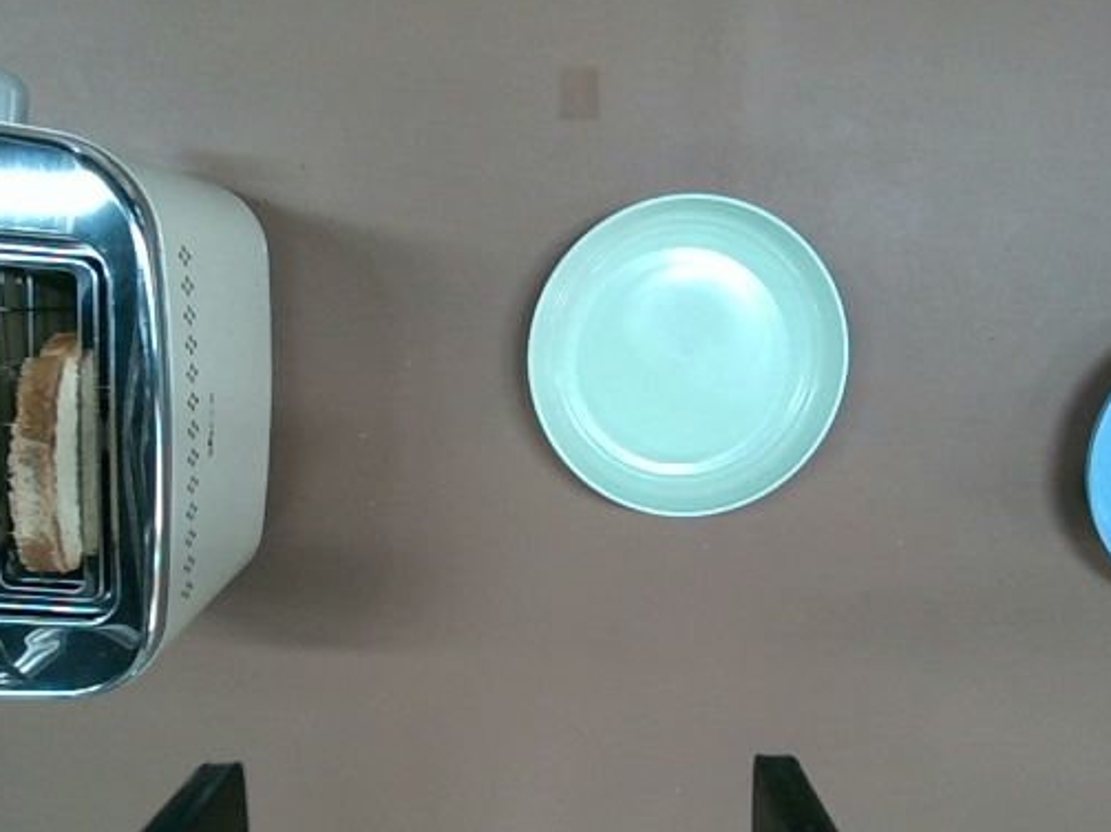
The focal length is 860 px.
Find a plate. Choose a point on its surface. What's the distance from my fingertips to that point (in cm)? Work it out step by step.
Where the fingertips would meet: at (505, 778), depth: about 16.4 cm
Plate: at (688, 345), depth: about 54.1 cm
Forward = object depth - fingertip depth = 54.1 - 16.4 = 37.7 cm
Right of the fingertips: about 9.2 cm
Down from the fingertips: about -13.2 cm
Distance = sqrt(forward^2 + right^2 + down^2) = sqrt(37.7^2 + 9.2^2 + (-13.2)^2) = 41.0 cm
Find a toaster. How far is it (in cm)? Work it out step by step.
Location: (49, 235)
Edges: (58, 133), (58, 696)
Apparent size = 696 - 133 = 563 px
Real size: about 24.4 cm
Distance = focal length * real size / apparent size = 860 * 24.4 / 563 = 37.3 cm
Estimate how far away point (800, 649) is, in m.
0.593
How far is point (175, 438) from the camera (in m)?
0.378
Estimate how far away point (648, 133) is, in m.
0.524
